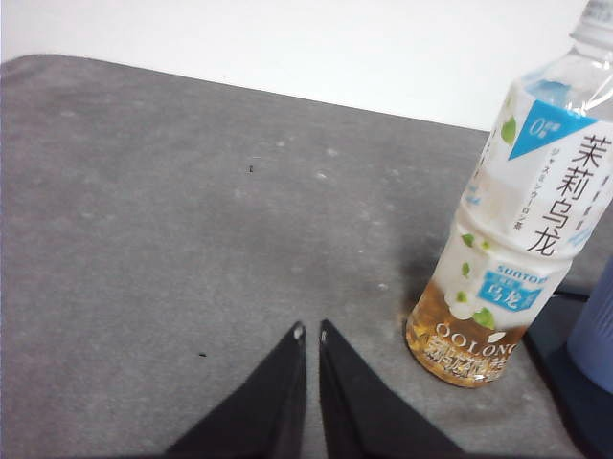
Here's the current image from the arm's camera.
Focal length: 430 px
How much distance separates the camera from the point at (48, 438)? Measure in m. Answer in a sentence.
Measured from the camera, the point at (48, 438) is 0.200 m away.
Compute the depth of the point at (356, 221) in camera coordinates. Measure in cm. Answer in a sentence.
The point at (356, 221) sits 41.3 cm from the camera.
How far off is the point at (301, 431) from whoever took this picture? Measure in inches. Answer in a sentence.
In camera coordinates, the point at (301, 431) has a depth of 4.2 in.
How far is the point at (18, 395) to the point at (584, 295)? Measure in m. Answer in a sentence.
From the point at (18, 395) to the point at (584, 295) it is 0.409 m.
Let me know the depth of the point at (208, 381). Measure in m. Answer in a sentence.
From the lens, the point at (208, 381) is about 0.241 m away.
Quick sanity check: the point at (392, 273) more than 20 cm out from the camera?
Yep
